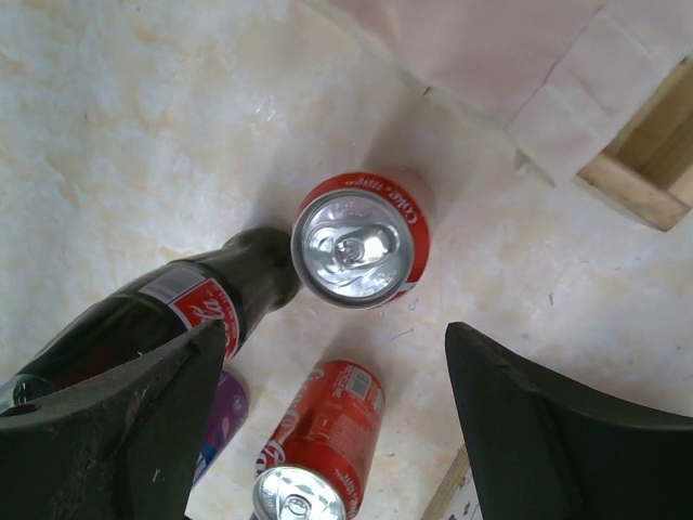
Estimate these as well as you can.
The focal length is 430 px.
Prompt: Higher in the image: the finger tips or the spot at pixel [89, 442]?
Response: In the image, the finger tips appear higher than the spot at pixel [89, 442].

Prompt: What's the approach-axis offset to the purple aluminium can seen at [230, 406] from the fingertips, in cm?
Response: About 4.6 cm, forward only.

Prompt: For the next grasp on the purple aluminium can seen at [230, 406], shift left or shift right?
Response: Left for the purple aluminium can seen at [230, 406].

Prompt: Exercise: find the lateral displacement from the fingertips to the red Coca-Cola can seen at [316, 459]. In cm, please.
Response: 1.2 cm to the left, more or less.

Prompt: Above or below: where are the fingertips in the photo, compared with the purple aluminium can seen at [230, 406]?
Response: In the photo, the fingertips are above the purple aluminium can seen at [230, 406].

